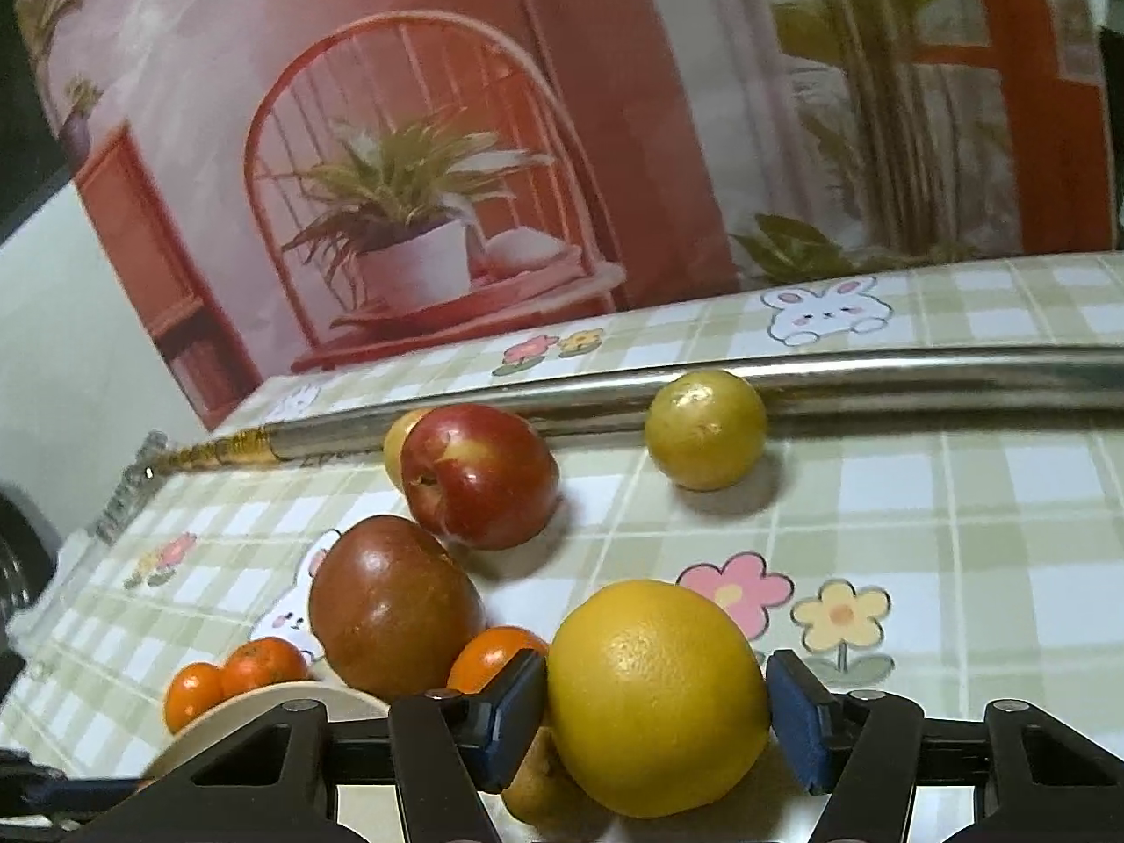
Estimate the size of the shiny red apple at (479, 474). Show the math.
Real size ≈ 6.1 cm
Edges: (479, 405), (479, 549)
Apparent size = 549 - 405 = 144 px
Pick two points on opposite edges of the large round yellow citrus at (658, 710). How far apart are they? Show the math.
Real size ≈ 5.2 cm
Edges: (629, 581), (681, 810)
Apparent size = √((681 - 629)² + (810 - 581)²) = 235 px
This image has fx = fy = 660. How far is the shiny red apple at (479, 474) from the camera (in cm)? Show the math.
Depth = focal length × real size / apparent size = 660 × 6.1 / 144 = 28.0 cm
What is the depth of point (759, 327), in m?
0.379
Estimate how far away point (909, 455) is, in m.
0.257
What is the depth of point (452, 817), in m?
0.065
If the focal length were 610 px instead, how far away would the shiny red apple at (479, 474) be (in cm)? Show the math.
Depth = focal length × real size / apparent size = 610 × 6.1 / 144 = 25.8 cm
